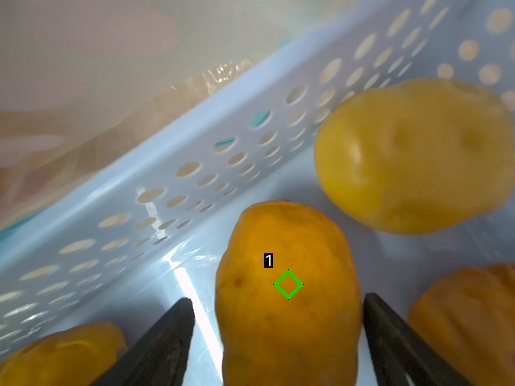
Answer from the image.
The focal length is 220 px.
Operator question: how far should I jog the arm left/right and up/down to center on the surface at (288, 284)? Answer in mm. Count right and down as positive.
3, -27

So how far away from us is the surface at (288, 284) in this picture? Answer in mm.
74

